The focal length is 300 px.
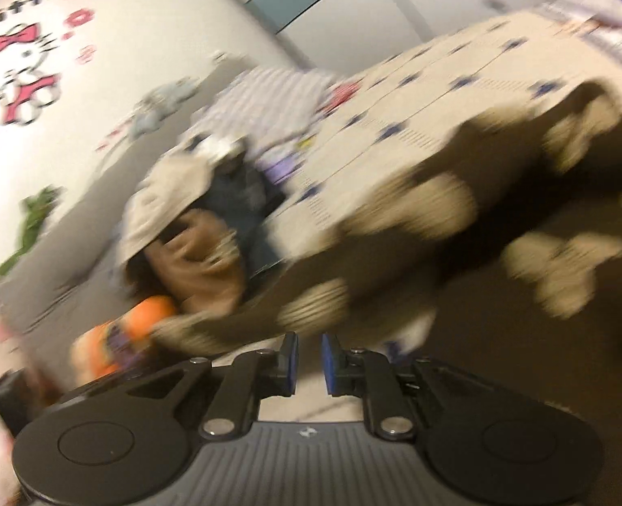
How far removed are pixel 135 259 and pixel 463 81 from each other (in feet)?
2.272

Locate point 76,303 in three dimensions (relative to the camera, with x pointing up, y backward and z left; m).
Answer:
(-0.124, -0.608, 0.616)

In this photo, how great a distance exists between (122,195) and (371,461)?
0.938 meters

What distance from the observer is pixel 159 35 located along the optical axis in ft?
3.453

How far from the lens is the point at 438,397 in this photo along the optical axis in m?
0.063

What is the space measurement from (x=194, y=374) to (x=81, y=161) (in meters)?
1.138

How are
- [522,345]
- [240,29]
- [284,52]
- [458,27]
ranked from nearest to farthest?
[522,345], [458,27], [240,29], [284,52]

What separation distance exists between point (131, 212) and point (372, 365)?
0.516 metres

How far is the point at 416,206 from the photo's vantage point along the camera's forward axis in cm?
20.2

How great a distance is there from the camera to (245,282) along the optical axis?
43.6 cm

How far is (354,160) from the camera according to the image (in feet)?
1.811

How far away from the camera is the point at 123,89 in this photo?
0.938 metres

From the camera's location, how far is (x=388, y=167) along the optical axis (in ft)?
1.464

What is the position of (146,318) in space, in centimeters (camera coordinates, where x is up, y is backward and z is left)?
(-10.1, -41.6, 25.8)

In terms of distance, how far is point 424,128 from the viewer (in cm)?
45.9

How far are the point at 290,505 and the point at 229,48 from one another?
5.906 ft

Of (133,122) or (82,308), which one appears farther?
(133,122)

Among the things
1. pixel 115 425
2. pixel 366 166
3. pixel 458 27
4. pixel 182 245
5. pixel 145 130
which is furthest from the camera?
pixel 458 27

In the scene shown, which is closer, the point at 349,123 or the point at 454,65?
the point at 454,65

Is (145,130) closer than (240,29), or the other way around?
(145,130)

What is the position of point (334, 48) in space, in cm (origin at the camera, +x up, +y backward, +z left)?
(120.3, -148.5, -14.4)

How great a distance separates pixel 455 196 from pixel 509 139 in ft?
0.206

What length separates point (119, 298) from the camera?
627 mm
